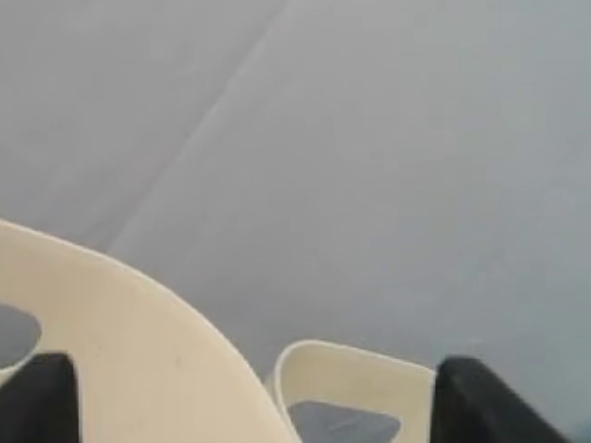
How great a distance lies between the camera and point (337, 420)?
415 mm

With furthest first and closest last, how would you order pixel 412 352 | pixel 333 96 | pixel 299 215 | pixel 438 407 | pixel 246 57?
pixel 412 352
pixel 299 215
pixel 333 96
pixel 246 57
pixel 438 407

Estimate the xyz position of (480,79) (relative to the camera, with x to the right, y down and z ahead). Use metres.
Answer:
(0.100, -0.077, 0.493)

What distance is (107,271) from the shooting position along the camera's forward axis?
11.37 inches

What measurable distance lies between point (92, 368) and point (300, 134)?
0.20 m

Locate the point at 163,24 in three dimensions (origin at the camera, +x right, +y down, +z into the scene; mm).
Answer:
(-58, -87, 392)

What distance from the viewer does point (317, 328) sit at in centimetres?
56.2

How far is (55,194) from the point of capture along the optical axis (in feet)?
1.39

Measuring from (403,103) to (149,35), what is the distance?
15.1cm

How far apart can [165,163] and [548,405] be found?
425 millimetres

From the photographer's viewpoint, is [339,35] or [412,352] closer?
[339,35]

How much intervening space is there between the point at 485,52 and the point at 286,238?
148 mm

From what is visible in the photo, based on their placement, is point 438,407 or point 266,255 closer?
point 438,407

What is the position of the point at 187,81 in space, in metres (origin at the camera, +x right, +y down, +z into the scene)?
(-0.050, -0.065, 0.416)

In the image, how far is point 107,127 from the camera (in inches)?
16.31

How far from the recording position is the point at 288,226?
50.1cm

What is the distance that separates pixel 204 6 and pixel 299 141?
3.95 inches

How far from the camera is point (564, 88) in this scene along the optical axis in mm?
525

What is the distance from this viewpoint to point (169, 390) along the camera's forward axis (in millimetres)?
295

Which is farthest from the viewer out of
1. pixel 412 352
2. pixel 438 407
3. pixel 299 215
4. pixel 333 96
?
pixel 412 352

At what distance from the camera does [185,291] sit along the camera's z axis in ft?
1.63
